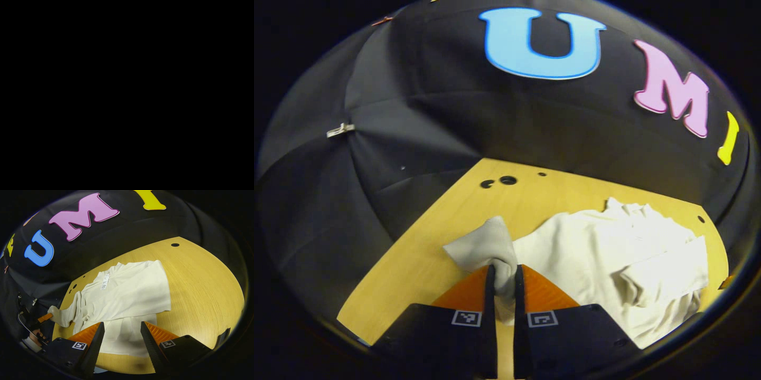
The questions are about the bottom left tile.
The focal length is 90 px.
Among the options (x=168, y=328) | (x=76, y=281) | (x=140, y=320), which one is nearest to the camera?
(x=168, y=328)

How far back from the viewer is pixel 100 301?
1.194 ft

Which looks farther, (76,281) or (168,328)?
(76,281)

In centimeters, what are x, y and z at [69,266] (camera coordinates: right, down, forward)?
(-46.7, -17.3, 56.3)

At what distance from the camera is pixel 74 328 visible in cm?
27.7

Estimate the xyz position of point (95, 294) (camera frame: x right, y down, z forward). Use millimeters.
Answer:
(-162, 60, 420)

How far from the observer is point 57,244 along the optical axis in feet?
1.13

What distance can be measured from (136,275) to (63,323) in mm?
514

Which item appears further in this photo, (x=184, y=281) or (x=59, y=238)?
(x=59, y=238)

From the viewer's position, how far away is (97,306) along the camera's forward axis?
34.9 centimetres

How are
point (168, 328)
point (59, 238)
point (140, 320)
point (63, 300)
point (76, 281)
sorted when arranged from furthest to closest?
point (76, 281), point (63, 300), point (59, 238), point (140, 320), point (168, 328)

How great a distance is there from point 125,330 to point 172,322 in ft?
0.45

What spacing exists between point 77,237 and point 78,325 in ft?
1.80

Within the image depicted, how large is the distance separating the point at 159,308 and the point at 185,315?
8.2 centimetres

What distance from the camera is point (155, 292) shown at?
263 mm

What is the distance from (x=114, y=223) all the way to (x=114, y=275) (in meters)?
0.36

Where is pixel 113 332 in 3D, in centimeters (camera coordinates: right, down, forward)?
(-3.9, 17.2, 23.1)

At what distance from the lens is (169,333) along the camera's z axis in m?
0.09

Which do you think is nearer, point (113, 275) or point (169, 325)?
point (169, 325)

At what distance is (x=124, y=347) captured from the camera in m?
0.18

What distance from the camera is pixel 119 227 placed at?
39.4cm

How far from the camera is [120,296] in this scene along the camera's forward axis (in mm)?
322

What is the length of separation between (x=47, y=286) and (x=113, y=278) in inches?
29.87
